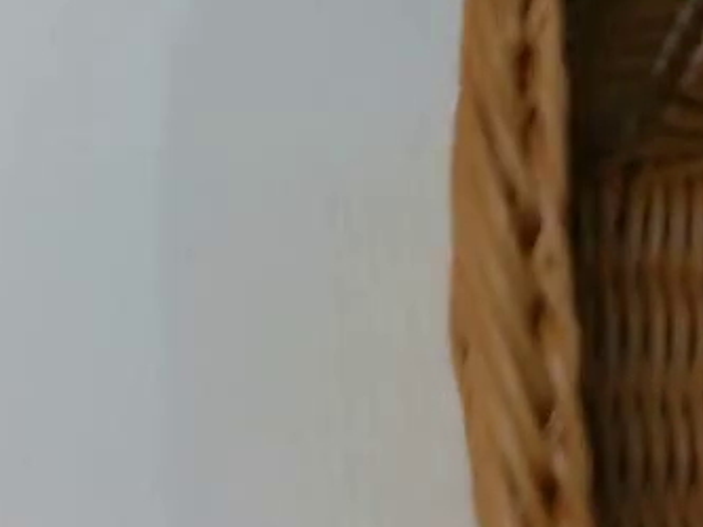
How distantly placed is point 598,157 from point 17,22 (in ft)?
0.399

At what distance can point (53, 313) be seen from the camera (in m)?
0.236

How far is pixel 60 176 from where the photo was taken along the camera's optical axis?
0.243 meters

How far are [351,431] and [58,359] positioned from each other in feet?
0.192

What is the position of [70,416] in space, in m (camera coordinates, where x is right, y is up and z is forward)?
(-0.051, -0.028, 0.232)

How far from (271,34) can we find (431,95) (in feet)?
0.120

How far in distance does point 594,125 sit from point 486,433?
0.334 feet

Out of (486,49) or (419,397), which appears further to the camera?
(419,397)

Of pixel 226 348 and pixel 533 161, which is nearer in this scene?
pixel 533 161

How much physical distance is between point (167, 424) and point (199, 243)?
1.43 inches

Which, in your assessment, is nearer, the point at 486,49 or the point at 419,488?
the point at 486,49

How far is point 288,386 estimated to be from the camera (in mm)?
249

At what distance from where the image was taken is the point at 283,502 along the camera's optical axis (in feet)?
0.796

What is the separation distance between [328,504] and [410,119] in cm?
8.4

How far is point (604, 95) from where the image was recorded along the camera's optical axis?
0.272 metres

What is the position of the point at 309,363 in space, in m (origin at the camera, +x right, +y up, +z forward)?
(-0.008, -0.020, 0.252)

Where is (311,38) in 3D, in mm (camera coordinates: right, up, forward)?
(-8, 46, 271)

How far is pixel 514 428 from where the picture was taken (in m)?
0.190

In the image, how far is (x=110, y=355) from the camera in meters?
0.238

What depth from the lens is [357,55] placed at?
0.901 feet

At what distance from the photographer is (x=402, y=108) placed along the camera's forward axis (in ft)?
0.903
